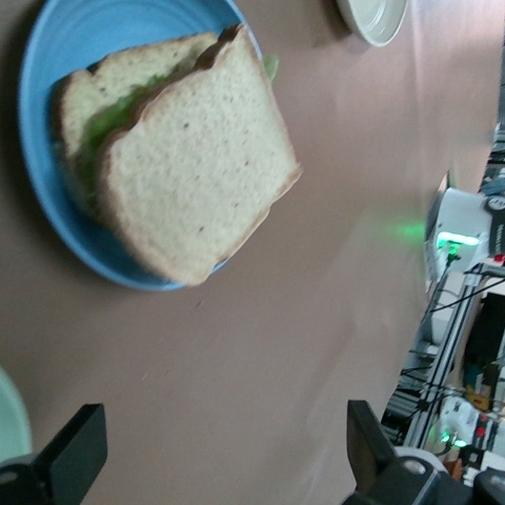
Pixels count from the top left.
Left or right: where is the plate at (x=75, y=32) relative to the jaws?

left

Relative to the gripper's current aim, how far over and up or down is the bread slice at (x=192, y=178), in cm? Number only. Positive means left and up.

2.7, 10.2

how far ahead of the gripper tips is the bread slice at (x=192, y=178) along its axis
Measure in cm. Number only.

8.7

How deep is the plate at (x=75, y=32) relative to the fingertips, in the gripper's pointing direction, in cm? Number only.

6.6

Which one, up or down in the camera frame, makes the tool point straight at the plate at (x=75, y=32)?

up

